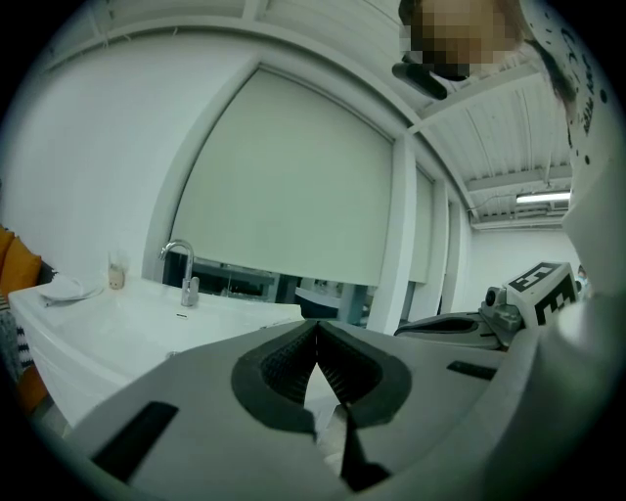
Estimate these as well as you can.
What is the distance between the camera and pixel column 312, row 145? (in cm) 90.7 cm.
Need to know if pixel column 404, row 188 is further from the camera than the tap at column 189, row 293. Yes.
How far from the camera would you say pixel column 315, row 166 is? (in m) 0.925 m.
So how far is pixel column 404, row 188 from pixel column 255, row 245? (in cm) 133.5 cm.
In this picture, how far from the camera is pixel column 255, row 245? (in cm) 79.1 cm.
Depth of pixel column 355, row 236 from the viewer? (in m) 1.093 m.
